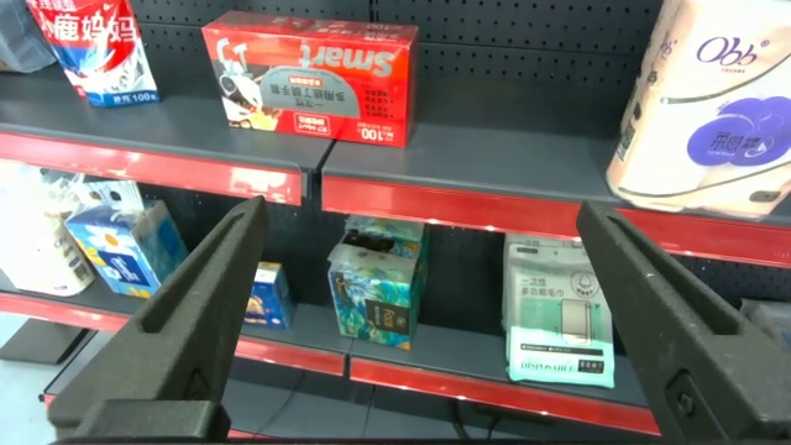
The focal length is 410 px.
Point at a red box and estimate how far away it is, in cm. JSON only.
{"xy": [317, 74], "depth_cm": 44.9}
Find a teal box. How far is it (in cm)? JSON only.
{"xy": [130, 242], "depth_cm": 65.9}
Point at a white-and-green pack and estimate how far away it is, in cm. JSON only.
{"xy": [556, 310], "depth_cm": 69.0}
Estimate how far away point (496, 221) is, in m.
0.44
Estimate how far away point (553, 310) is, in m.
0.69
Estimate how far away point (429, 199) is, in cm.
43.8
